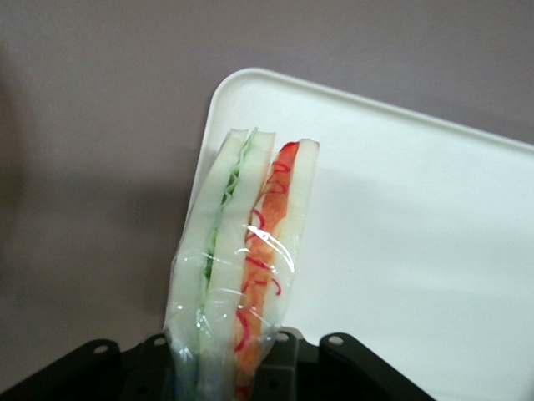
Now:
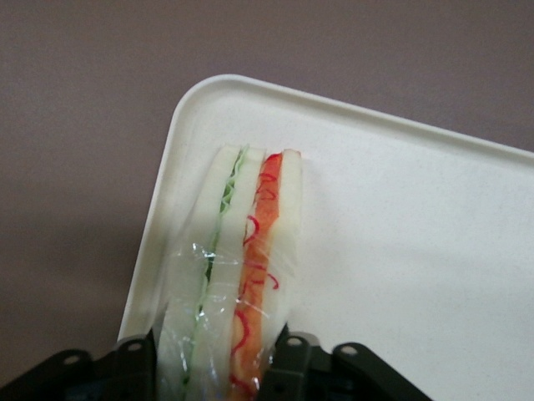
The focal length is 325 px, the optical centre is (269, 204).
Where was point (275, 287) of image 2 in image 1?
moved
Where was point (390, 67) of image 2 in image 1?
[375, 60]
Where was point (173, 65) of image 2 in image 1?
[206, 58]
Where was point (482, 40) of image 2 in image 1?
[444, 39]
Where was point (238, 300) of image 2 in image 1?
moved
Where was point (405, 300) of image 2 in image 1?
[378, 233]
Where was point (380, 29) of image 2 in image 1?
[368, 29]
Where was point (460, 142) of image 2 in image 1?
[423, 119]
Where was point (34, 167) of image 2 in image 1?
[100, 142]
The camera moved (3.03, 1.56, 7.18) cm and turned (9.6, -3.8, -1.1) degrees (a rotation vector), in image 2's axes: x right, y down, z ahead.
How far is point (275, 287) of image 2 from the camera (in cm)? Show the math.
In image 1: it moved, so can't triangulate
Depth by eye: about 12.5 cm
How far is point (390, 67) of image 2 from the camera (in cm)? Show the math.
In image 1: (375, 60)
Lens distortion: small
Corrected for the turn = (375, 60) rotated by (-9.6, 3.8, 1.1) degrees = (395, 121)
Disparity in y = 121 - 67 = 54 px
Pixels from centre = 121 - 204 = -83 px
Depth = (focal length * move down - pixels from centre * move ahead) / disparity = (325 * 1.56 - (-83) * 7.18) / 54 = (507 - (-595.94)) / 54 = 1102.94 / 54 = 20.4 cm
